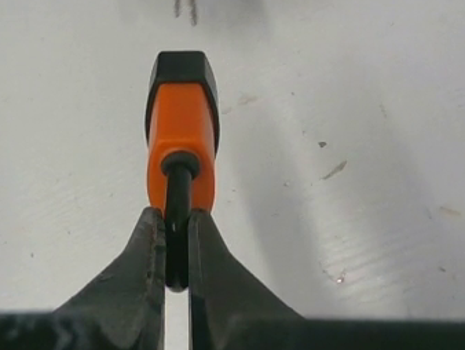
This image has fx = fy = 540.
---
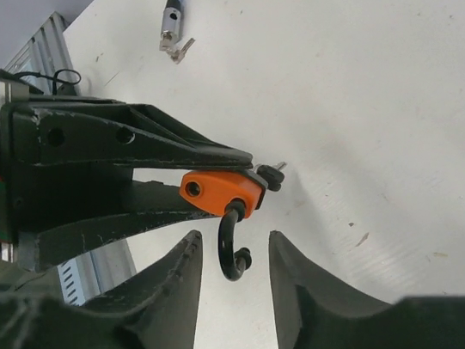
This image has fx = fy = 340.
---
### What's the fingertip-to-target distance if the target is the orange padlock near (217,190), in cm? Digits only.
3.8

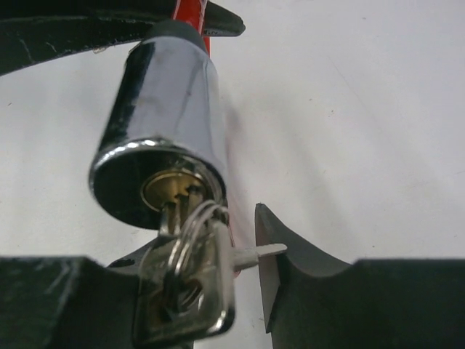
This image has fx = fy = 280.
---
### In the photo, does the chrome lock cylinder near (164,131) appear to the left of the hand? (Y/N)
Y.

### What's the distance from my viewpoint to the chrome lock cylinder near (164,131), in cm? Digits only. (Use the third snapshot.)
6.9

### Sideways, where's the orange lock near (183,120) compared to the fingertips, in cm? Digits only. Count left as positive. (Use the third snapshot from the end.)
-0.1

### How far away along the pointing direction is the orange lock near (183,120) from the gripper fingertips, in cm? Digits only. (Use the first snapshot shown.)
2.2

